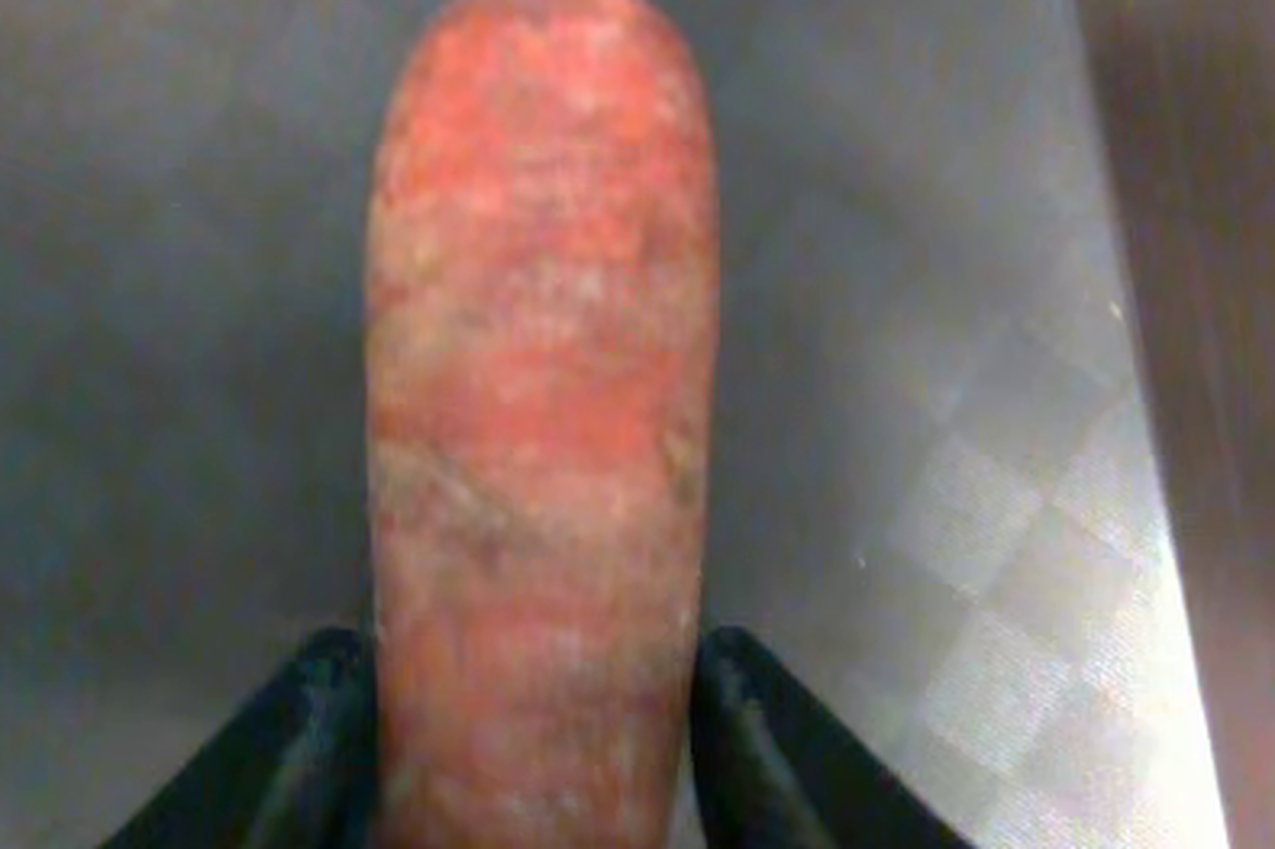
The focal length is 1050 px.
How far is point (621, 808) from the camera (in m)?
0.08
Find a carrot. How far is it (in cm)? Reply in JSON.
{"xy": [547, 246], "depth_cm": 7.5}
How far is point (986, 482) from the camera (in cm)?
10.2
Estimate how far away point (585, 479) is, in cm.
7.6
